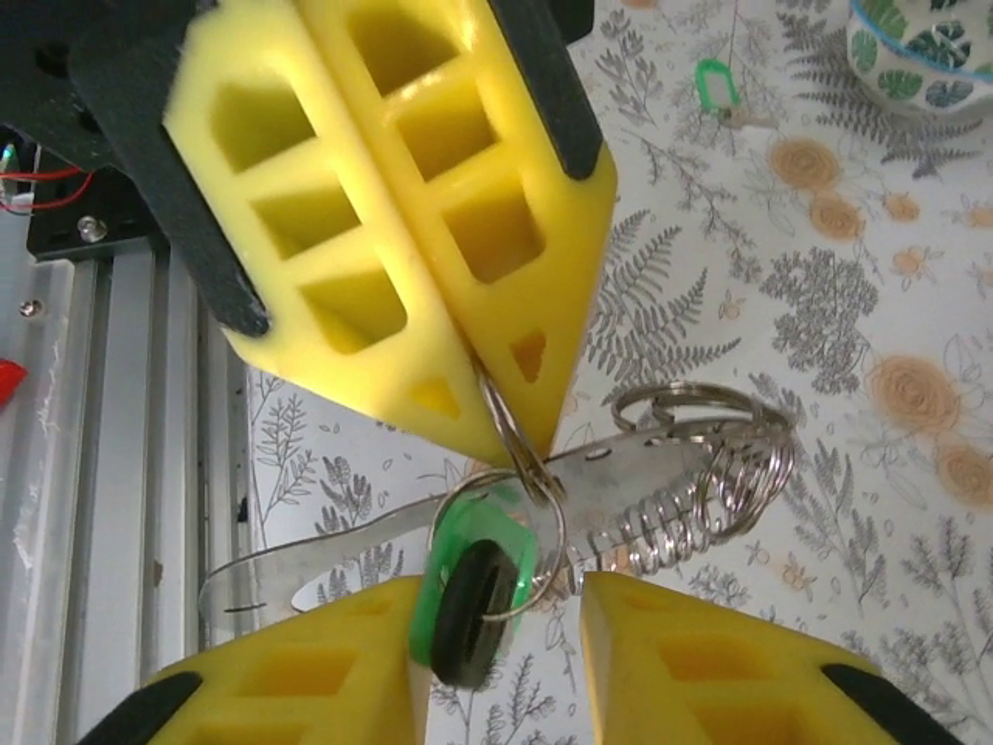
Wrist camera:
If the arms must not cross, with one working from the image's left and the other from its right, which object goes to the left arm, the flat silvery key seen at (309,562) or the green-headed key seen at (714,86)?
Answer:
The flat silvery key
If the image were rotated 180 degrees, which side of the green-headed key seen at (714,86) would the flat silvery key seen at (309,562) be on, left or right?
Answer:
Right
